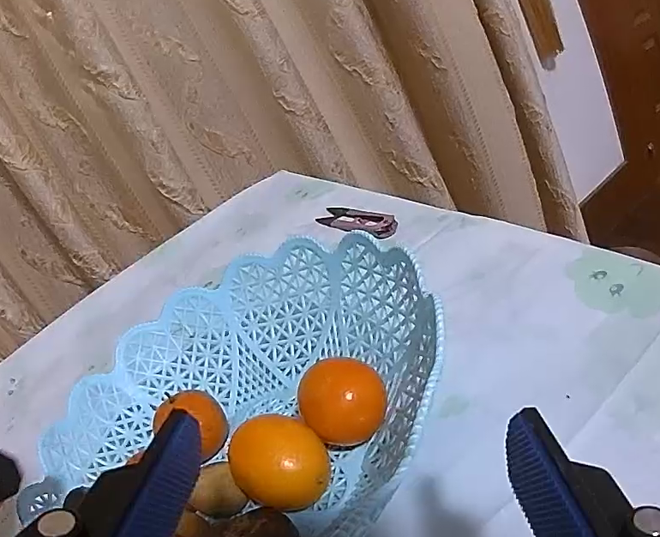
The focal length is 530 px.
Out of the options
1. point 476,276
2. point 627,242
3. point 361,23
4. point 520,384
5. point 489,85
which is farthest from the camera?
point 627,242

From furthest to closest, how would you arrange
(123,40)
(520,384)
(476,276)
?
(123,40), (476,276), (520,384)

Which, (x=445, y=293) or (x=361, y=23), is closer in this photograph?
(x=445, y=293)

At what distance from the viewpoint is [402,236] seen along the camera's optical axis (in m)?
0.36

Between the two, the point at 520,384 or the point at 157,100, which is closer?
the point at 520,384

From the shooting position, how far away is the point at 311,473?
186 millimetres

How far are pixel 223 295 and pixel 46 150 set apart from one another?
587mm

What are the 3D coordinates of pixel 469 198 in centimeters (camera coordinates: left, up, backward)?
(-26.0, 13.2, -95.9)

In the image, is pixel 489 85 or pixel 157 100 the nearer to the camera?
pixel 157 100

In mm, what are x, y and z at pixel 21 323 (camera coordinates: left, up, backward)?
(433, -74, -643)

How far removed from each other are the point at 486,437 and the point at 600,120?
1367 mm

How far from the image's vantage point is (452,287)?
281mm

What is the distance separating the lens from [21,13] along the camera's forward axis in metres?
0.61

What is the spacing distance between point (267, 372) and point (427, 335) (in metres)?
0.13

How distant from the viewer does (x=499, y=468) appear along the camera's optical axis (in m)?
0.18

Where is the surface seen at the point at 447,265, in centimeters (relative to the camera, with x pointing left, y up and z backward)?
(-6.8, 0.2, -30.1)

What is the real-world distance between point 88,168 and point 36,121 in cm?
11.5

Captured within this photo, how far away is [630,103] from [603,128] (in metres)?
0.17

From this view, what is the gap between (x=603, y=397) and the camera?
0.577ft

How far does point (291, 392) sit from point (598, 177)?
134.7 cm

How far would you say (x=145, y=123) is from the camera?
0.67 m

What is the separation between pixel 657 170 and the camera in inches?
58.02

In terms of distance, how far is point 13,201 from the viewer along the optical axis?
70.4 cm
